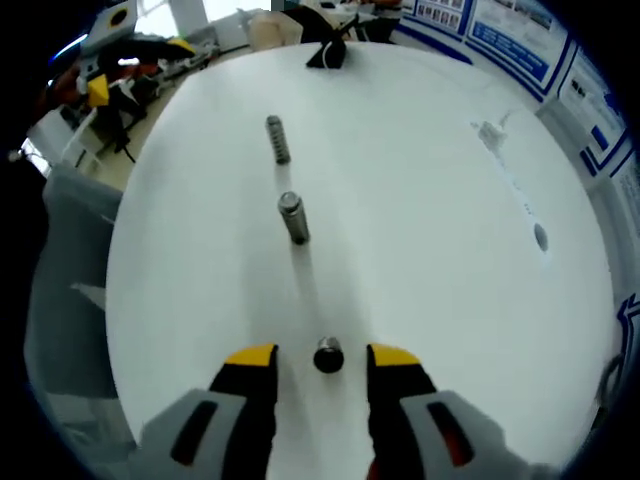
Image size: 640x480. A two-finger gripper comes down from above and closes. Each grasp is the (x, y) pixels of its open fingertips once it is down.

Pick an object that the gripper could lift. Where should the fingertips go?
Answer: [[299, 352], [356, 351]]

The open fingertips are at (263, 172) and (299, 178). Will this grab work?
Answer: No

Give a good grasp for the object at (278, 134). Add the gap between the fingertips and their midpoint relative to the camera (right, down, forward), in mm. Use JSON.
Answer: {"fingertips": [[270, 154], [287, 133]], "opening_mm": 33, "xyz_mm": [-43, -101, 182]}

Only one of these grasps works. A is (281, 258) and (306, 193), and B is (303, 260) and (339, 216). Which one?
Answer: A

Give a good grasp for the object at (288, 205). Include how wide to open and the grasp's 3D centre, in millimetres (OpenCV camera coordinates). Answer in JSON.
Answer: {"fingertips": [[272, 231], [321, 216]], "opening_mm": 38, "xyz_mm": [-19, -17, 150]}

